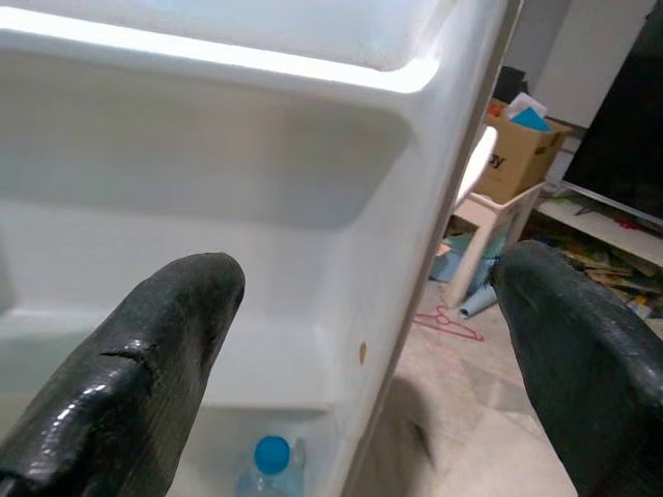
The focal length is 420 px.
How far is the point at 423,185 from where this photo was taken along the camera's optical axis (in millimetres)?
200

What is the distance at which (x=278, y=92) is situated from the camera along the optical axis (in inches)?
6.91

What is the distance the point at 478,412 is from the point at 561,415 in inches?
43.70

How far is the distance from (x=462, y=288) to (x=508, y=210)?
0.947 feet

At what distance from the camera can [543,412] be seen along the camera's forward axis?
8.1 centimetres

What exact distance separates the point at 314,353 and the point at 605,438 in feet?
0.789

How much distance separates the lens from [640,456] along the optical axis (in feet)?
0.193

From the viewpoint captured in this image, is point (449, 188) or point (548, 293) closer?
point (548, 293)

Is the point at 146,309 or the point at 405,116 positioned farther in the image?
the point at 405,116

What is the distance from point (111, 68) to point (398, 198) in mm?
142

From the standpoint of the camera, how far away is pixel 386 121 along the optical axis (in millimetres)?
197

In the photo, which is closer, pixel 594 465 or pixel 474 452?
pixel 594 465

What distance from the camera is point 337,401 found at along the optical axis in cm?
27.8

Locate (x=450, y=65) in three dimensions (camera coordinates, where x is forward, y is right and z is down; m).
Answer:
(0.165, 0.048, -0.071)

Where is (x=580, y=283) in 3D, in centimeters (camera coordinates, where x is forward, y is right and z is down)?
(7.8, 4.7, 0.7)

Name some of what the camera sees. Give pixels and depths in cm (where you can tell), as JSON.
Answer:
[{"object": "cardboard box", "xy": [513, 155]}, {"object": "bottle", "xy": [271, 467], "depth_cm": 34.7}]

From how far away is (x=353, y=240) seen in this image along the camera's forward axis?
0.264 meters

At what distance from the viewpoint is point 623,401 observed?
0.061 metres
